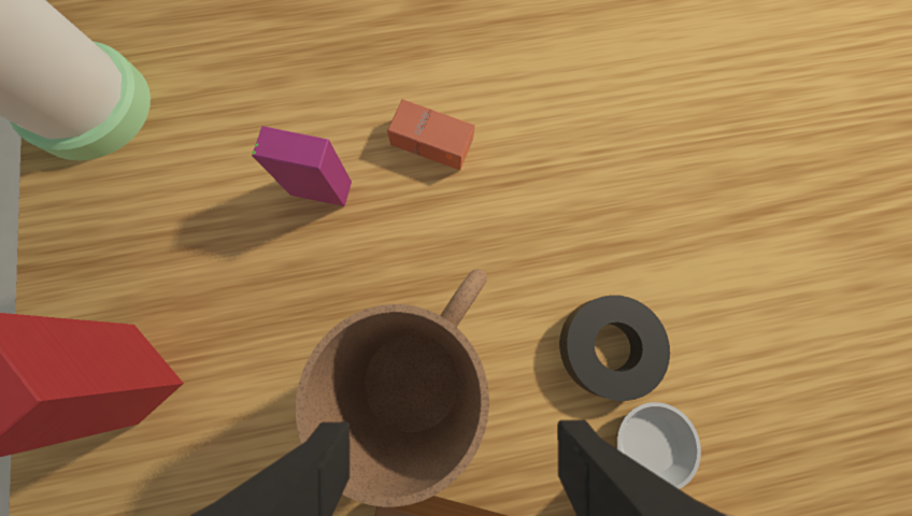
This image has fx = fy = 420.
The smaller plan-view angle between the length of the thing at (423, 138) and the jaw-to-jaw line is 21°.
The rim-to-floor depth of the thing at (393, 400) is 107 millimeters.
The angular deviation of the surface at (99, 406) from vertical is 0°.
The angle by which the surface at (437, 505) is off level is 90°.
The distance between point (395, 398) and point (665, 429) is 181 millimeters.
